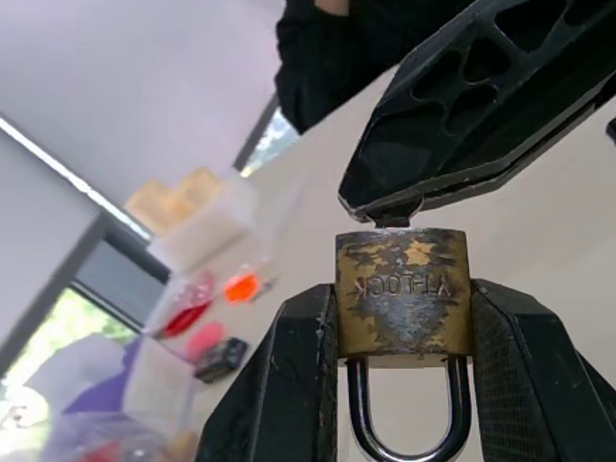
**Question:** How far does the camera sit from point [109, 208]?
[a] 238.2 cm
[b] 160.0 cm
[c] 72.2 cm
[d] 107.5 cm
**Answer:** [d] 107.5 cm

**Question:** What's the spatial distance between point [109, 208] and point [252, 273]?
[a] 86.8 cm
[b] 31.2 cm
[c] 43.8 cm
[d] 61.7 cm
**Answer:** [d] 61.7 cm

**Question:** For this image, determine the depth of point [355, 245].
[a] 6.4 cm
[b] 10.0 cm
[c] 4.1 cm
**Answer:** [b] 10.0 cm

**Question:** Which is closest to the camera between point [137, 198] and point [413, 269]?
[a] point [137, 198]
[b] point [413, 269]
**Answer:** [b] point [413, 269]

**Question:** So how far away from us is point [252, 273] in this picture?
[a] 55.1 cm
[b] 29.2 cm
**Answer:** [a] 55.1 cm

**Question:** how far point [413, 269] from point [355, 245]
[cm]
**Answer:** 1.1 cm

